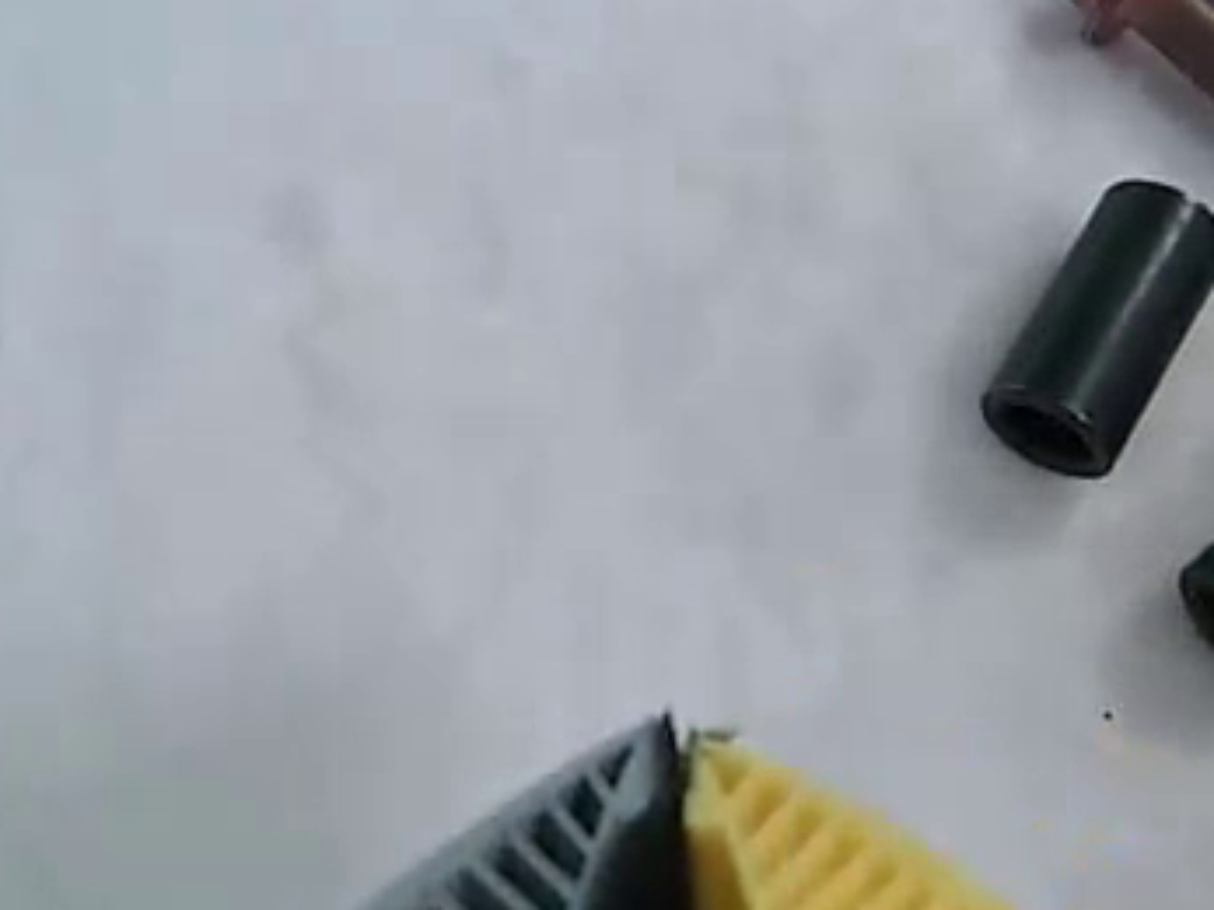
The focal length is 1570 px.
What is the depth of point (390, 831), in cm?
18.6
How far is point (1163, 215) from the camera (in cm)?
18.7
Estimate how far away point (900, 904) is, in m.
0.11
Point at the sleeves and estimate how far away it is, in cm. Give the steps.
Location: (1103, 330)
Opposite edges: (1032, 460), (1181, 191)
Span in pixels = sqrt((1181 - 1032)**2 + (460 - 191)**2) = 308 px
Physical span ~ 3.7 cm
Depth = focal length * physical span / span in pixels = 1570 * 3.7 / 308 = 18.9 cm
